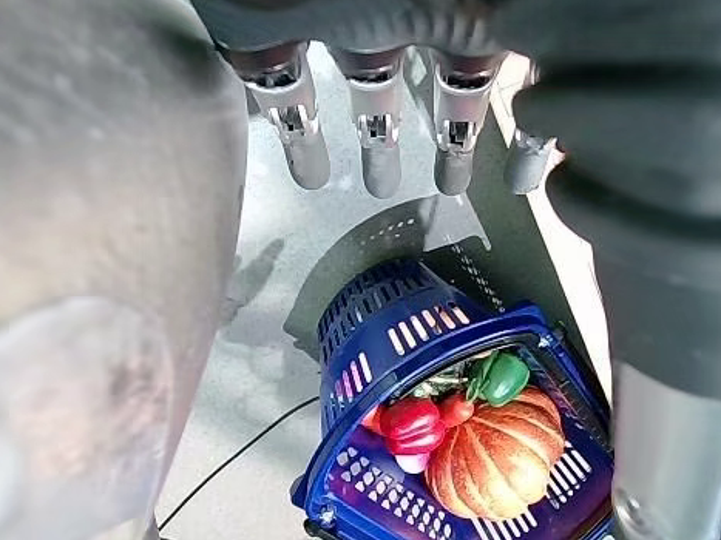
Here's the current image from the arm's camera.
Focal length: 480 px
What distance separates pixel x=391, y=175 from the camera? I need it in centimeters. 18.8
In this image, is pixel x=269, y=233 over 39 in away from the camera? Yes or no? No.
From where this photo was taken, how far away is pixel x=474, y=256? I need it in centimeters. 67.9
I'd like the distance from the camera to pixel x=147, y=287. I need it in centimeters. 7.3
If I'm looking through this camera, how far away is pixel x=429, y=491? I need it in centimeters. 68.0
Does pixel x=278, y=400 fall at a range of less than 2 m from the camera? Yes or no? Yes.
